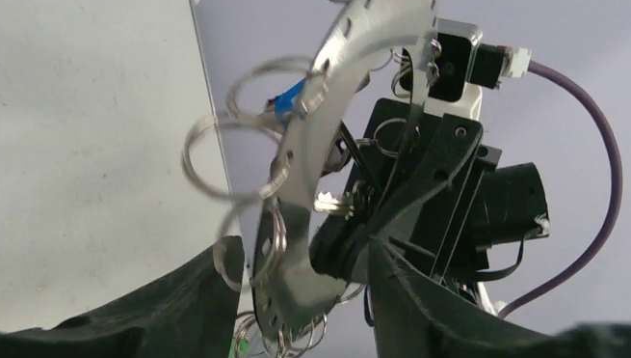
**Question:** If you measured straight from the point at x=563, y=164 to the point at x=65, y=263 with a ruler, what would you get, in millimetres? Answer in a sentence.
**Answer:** The point at x=563, y=164 and the point at x=65, y=263 are 788 mm apart.

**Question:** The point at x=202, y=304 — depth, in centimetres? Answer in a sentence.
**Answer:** From the viewpoint of this photo, the point at x=202, y=304 is 10 cm away.

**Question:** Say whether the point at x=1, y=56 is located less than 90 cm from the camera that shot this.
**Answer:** Yes.

